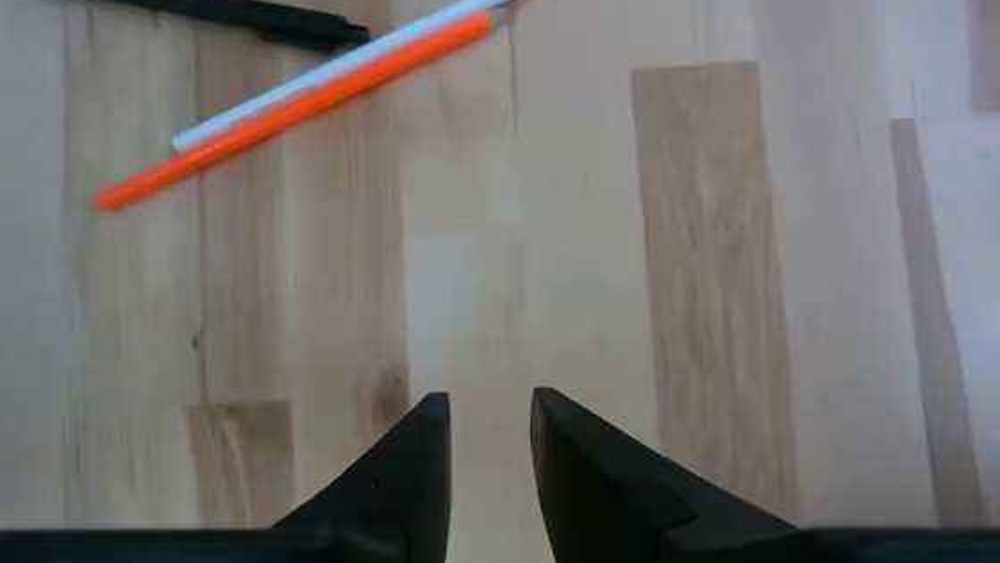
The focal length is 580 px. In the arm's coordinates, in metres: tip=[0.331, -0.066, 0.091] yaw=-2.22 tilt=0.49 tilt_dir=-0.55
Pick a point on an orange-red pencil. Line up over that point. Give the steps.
Orange-red pencil: pixel (288, 106)
Going straight down, the gripper lands at: (477, 405)
Offset right in the image ≈ -0.070 m
Offset up in the image ≈ 0.112 m
Image right, in the arm's axes = (cos(yaw), sin(yaw)) = (cos(-2.22), sin(-2.22)) = (-0.605, -0.797)
Image up, in the arm's axes = (-sin(yaw), cos(yaw)) = (0.797, -0.605)
Move = offset right × image right + offset up × image up = -0.070 × (-0.605, -0.797) + 0.112 × (0.797, -0.605) = (0.132, -0.012) m
Target = tip + move = (0.331, -0.066) + (0.132, -0.012) = (0.463, -0.078) m
Length of the move = √(0.132² + (-0.012)²) = 0.133 m
Lined up already (within 0.02 m)? 0.133 ≥ 0.02, so no
